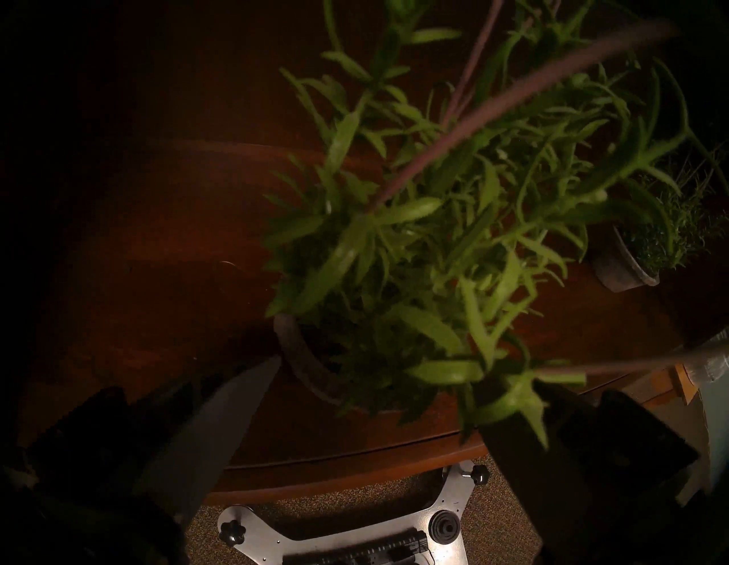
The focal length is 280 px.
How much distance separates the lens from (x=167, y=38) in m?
0.166

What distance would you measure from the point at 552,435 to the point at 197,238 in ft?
0.749

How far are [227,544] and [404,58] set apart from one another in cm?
88.4

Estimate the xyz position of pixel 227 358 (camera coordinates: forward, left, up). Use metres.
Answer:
(0.158, 0.081, -0.045)

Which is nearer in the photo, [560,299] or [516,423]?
[516,423]

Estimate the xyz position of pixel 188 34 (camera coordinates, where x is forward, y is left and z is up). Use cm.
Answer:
(16.9, 13.9, 19.8)

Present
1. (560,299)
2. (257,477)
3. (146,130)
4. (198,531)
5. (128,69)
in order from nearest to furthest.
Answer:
(257,477) → (128,69) → (146,130) → (560,299) → (198,531)

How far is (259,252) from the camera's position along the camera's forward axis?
20.4 cm

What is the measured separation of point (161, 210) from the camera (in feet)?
0.651

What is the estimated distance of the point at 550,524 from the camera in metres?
0.051

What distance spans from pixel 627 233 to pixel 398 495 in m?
0.893

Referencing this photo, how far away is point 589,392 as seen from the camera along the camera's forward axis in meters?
0.230

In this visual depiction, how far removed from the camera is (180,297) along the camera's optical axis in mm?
169

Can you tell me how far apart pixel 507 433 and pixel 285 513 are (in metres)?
0.879

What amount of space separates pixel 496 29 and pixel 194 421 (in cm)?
34.2

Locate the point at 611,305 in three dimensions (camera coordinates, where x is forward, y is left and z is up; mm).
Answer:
(310, -317, -28)

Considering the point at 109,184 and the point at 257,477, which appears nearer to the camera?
the point at 257,477

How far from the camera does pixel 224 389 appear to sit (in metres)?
0.081

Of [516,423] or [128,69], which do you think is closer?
[516,423]

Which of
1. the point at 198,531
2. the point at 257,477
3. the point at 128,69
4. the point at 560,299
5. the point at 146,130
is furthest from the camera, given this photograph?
the point at 198,531

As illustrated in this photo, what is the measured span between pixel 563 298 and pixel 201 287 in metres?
0.346

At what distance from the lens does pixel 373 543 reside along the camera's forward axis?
61.1 centimetres

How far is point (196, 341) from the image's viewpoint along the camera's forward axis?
6.23 inches
